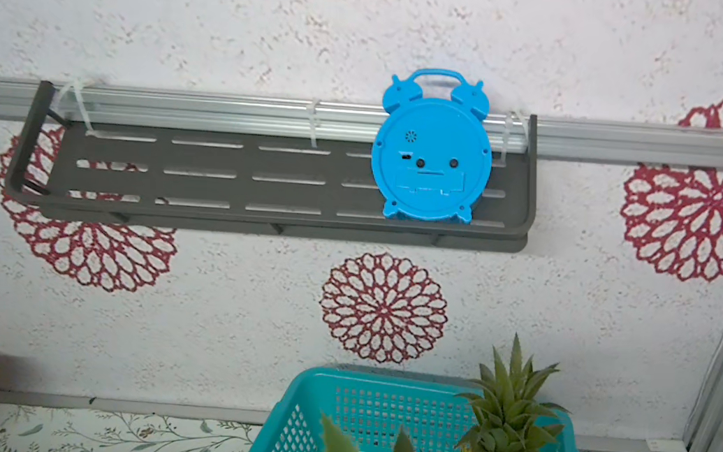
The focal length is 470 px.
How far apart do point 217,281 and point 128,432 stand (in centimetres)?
24.7

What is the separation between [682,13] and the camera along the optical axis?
1.322 feet

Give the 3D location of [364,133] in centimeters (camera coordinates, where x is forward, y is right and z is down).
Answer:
(49.2, 0.8, -8.7)

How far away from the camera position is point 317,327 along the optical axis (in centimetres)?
66.7

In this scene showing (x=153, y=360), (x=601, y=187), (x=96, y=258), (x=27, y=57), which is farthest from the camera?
(x=153, y=360)

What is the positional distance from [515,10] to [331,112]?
20.1 centimetres

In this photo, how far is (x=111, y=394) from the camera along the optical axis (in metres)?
0.794

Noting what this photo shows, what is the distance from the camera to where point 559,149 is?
0.452 m

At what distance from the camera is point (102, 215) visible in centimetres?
50.1

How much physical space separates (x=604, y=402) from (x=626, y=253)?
0.769ft

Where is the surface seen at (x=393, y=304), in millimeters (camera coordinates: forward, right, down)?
(624, 48, 99)

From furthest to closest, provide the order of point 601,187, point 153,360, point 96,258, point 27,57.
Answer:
point 153,360 → point 96,258 → point 27,57 → point 601,187

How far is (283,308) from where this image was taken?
66.3 cm

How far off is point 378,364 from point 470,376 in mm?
134

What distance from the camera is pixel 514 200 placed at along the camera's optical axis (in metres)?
0.445

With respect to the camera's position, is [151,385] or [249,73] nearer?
[249,73]

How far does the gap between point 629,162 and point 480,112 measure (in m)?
0.193

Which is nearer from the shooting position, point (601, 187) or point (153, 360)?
point (601, 187)

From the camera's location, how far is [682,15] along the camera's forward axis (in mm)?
404

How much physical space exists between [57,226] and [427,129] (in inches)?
19.93

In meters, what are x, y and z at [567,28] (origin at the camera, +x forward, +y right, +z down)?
(0.433, 0.200, -0.178)

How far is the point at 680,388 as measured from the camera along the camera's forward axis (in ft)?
1.888
